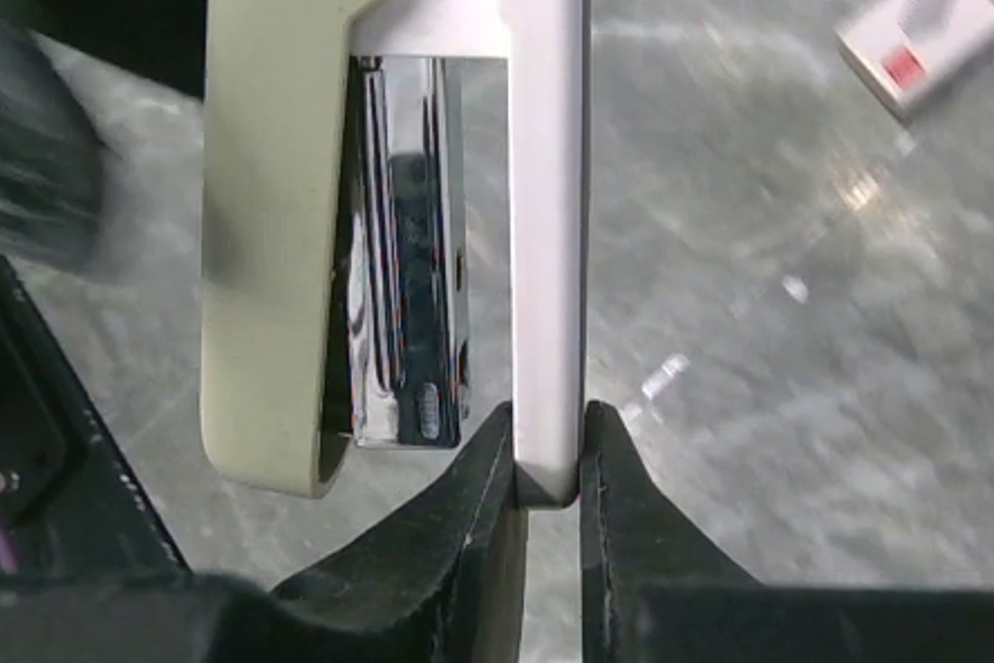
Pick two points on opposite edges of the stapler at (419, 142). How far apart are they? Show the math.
Actual size ≈ 4.3 cm
Endpoints: (206, 140), (584, 144)
Size in pixels = √((584 - 206)² + (144 - 140)²) = 378 px
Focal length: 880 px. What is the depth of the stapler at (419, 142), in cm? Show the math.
Distance = focal length × actual size / size in pixels = 880 × 4.3 / 378 = 10.0 cm
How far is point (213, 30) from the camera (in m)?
0.097
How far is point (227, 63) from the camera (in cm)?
9.8
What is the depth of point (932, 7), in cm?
25.6
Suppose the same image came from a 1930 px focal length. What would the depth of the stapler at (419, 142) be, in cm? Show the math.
Distance = focal length × actual size / size in pixels = 1930 × 4.3 / 378 = 22.0 cm
